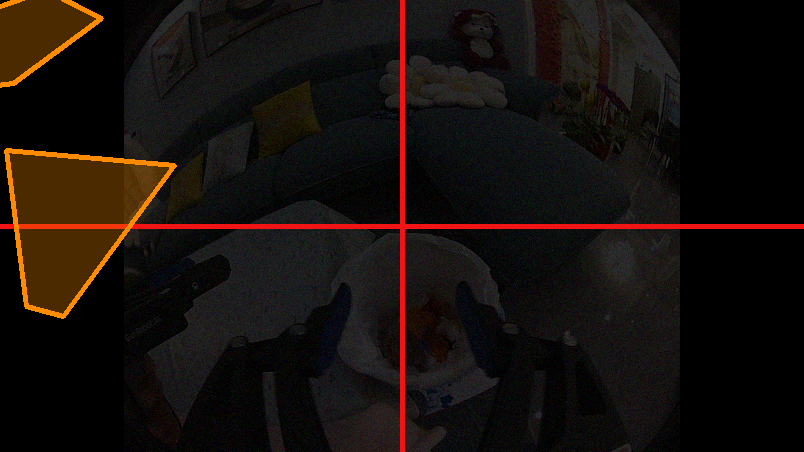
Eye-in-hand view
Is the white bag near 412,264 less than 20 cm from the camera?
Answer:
Nope.
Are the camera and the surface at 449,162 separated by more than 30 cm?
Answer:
Yep.
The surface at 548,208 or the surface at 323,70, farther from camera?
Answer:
surface at 323,70
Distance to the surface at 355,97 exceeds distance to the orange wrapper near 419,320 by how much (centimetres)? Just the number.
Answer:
74.0
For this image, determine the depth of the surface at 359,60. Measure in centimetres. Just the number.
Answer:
109.2
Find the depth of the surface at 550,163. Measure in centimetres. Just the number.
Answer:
58.0
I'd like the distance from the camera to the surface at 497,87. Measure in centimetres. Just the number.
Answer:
100.6
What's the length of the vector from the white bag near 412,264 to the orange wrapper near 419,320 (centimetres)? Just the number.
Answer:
11.6
